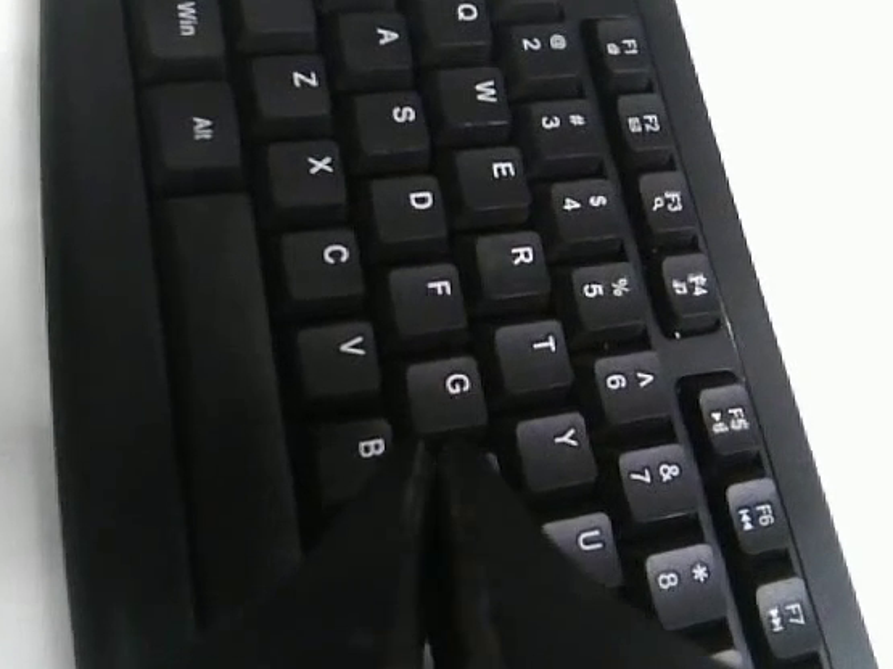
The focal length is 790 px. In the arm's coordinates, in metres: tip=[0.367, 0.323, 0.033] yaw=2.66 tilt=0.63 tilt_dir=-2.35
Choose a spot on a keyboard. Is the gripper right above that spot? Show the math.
Keyboard: at (372, 203)
Going straight down, the gripper lands at: (400, 533)
Gap right in the picture ≈ -0.007 m
Gap up in the picture ≈ 0.064 m
Picture right, in the arm's axes = (cos(yaw), sin(yaw)) = (cos(2.66), sin(2.66)) = (-0.886, 0.463)
Picture up, in the arm's axes = (-sin(yaw), cos(yaw)) = (-0.463, -0.886)
Move = gap right * picture right + gap up * picture up = -0.007 * (-0.886, 0.463) + 0.064 * (-0.463, -0.886) = (-0.023, -0.060) m
Goal = tip + move = (0.367, 0.323) + (-0.023, -0.060) = (0.344, 0.263) m
Distance to move = sqrt((-0.023)^2 + (-0.060)^2) = 0.064 m
Lined up (within 0.02 m)? 0.064 >= 0.02, so no
